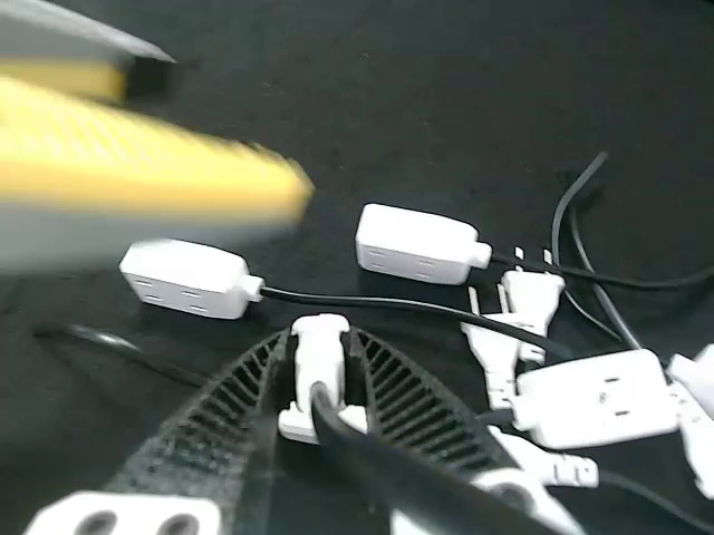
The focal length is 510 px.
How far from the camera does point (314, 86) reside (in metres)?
0.298

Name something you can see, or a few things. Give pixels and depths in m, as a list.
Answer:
- white plug (320,366): 0.121 m

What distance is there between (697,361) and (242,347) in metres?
0.178

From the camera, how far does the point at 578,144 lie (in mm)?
269

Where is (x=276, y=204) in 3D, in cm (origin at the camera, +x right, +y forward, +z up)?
(-1.4, 9.2, 1.0)

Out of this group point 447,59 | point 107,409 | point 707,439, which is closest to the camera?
point 707,439

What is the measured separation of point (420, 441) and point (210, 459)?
1.42 inches

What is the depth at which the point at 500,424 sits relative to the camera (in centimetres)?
19.2

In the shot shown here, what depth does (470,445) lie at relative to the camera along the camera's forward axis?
8.8cm

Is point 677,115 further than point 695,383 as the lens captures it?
Yes

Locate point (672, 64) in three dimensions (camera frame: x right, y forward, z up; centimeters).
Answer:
(19.0, 29.9, 11.6)

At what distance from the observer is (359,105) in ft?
0.946

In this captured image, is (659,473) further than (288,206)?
Yes

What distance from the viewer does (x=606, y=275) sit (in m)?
0.226

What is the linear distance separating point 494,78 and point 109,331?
9.63 inches

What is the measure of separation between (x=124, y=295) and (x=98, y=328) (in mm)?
17

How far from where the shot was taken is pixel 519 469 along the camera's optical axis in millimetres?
80

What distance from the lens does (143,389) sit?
8.17 inches
